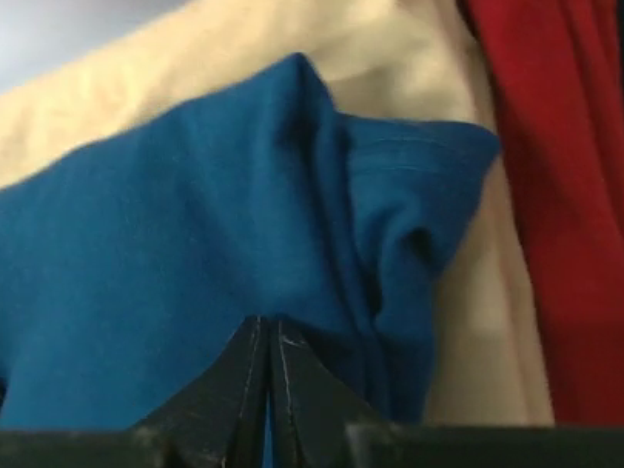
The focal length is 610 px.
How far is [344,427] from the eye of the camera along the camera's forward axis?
81 millimetres

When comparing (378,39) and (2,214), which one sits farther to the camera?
(2,214)

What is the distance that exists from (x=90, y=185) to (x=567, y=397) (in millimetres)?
142

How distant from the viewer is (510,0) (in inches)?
5.77

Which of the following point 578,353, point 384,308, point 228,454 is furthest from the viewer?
point 578,353

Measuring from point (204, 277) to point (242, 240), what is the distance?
16mm

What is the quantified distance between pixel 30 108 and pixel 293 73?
0.128 m

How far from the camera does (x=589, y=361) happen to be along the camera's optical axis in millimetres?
150

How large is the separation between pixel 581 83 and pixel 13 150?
192mm

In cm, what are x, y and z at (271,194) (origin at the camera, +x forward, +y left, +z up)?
(13.4, 0.9, 0.9)

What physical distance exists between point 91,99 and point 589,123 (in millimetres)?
148

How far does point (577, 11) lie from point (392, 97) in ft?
0.183

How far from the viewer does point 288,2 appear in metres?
0.148

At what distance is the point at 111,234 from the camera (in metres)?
0.166

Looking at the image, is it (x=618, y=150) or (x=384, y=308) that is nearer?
(x=384, y=308)

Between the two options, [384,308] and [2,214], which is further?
[2,214]

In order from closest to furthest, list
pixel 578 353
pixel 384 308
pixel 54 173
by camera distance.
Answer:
pixel 384 308 → pixel 578 353 → pixel 54 173

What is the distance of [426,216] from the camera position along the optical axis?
0.414 ft

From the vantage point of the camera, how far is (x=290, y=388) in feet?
0.321

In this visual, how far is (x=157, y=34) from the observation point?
0.179m

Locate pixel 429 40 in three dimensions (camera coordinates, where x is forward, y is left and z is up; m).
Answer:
(0.138, -0.026, 0.043)

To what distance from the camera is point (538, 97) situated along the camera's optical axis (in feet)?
0.473

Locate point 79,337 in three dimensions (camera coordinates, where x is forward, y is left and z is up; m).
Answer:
(0.175, 0.069, -0.031)
